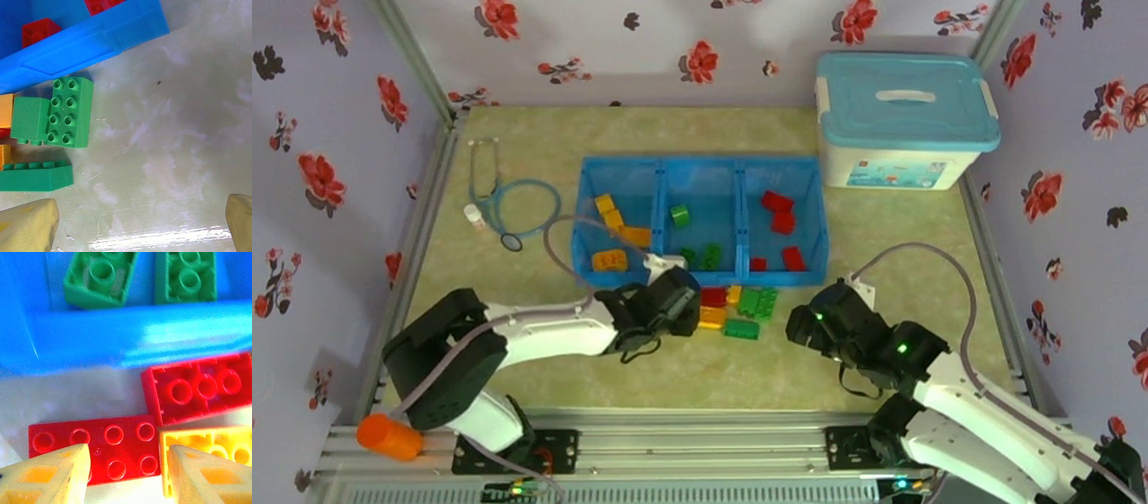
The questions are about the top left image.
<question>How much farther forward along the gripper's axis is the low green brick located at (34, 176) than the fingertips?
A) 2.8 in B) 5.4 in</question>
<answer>A</answer>
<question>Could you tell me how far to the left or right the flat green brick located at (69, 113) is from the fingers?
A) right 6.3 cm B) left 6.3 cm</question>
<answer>B</answer>
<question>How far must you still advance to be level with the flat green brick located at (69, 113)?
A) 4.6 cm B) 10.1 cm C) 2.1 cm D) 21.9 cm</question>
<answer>B</answer>
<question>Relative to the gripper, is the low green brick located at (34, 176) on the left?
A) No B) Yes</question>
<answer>B</answer>
